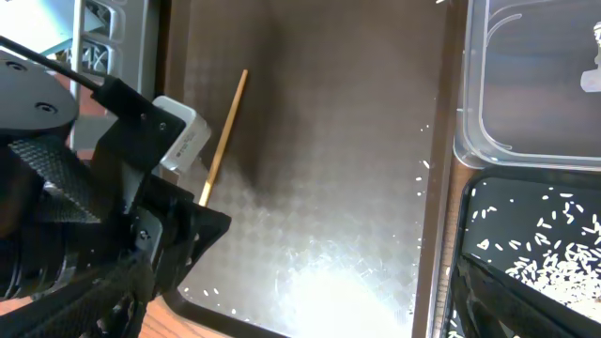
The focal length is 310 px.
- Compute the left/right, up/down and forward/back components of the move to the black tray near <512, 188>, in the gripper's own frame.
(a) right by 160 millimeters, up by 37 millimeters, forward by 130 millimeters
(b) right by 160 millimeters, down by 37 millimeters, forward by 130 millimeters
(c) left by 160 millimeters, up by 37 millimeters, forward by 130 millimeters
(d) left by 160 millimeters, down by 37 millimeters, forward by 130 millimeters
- (b) right by 160 millimeters, down by 37 millimeters, forward by 130 millimeters
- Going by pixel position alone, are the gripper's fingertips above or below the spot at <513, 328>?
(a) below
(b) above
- (b) above
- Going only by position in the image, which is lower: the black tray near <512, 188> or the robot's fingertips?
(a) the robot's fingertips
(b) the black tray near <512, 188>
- (a) the robot's fingertips
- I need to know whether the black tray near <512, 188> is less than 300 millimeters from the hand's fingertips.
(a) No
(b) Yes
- (b) Yes
